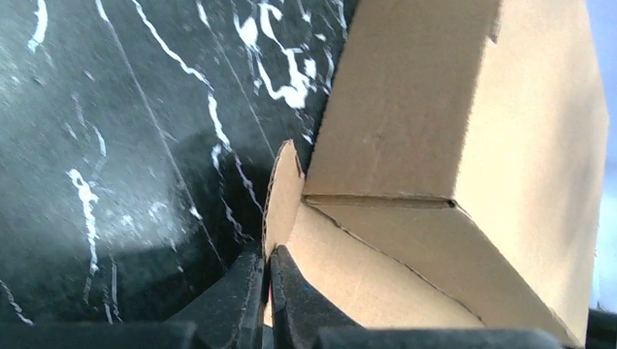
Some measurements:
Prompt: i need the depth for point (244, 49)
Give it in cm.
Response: The depth is 14.8 cm.

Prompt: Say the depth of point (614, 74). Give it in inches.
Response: Roughly 23.1 in from the viewpoint.

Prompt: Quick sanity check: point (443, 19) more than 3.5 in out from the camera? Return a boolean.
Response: true

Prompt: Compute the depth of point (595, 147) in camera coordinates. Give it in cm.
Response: Roughly 30.1 cm from the viewpoint.

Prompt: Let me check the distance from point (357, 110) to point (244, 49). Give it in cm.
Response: Roughly 4.9 cm.

